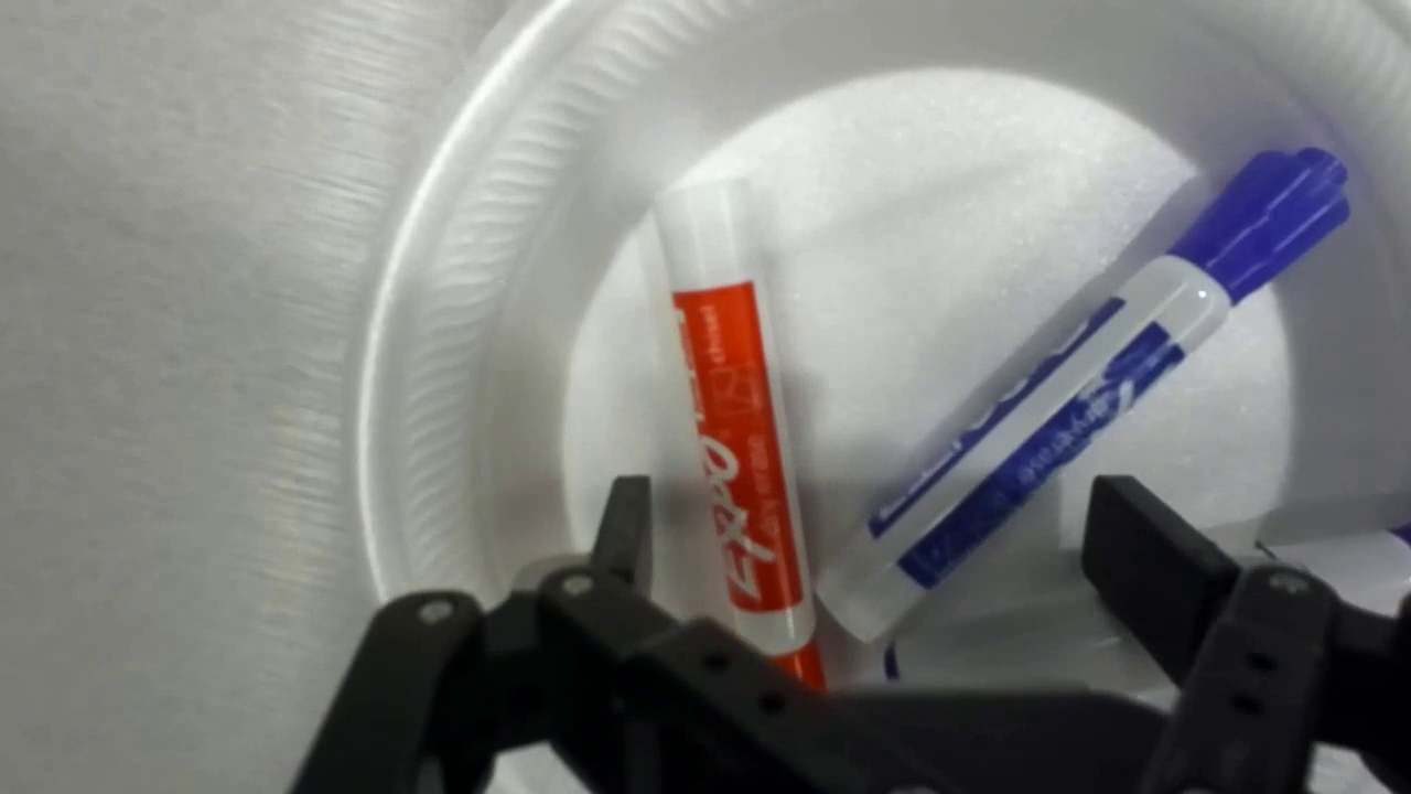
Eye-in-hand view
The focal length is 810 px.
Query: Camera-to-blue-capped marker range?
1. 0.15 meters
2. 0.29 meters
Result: 1
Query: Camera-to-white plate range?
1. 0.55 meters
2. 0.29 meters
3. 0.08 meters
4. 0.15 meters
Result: 4
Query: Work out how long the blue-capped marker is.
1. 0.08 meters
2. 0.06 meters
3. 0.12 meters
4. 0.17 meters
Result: 3
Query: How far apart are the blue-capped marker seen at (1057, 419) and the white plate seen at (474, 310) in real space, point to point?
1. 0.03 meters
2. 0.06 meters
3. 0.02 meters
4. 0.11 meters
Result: 4
